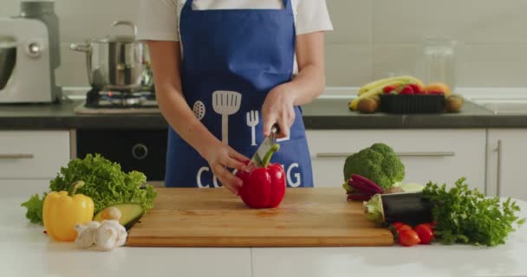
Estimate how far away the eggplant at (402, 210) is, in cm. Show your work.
Opposite edges: (364, 211), (432, 207)
Physical size ≈ 11.3 cm
Size in pixels = sqrt((432 - 364)^2 + (211 - 207)^2) = 68 px
Focal length ≈ 1100 px
Depth = focal length * physical size / size in pixels = 1100 * 11.3 / 68 = 182.8 cm
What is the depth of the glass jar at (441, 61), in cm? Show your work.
Opposite edges: (451, 39), (451, 90)
Physical size ≈ 15.4 cm
Size in pixels = 90 - 39 = 51 px
Depth = focal length * physical size / size in pixels = 1100 * 15.4 / 51 = 332.2 cm
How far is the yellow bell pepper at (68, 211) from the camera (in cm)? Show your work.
Opposite edges: (74, 183), (74, 241)
Physical size ≈ 9.4 cm
Size in pixels = 241 - 183 = 58 px
Depth = focal length * physical size / size in pixels = 1100 * 9.4 / 58 = 178.3 cm
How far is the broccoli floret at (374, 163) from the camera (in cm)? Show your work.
Opposite edges: (343, 167), (404, 167)
Physical size ≈ 11.5 cm
Size in pixels = 404 - 343 = 61 px
Depth = focal length * physical size / size in pixels = 1100 * 11.5 / 61 = 207.4 cm
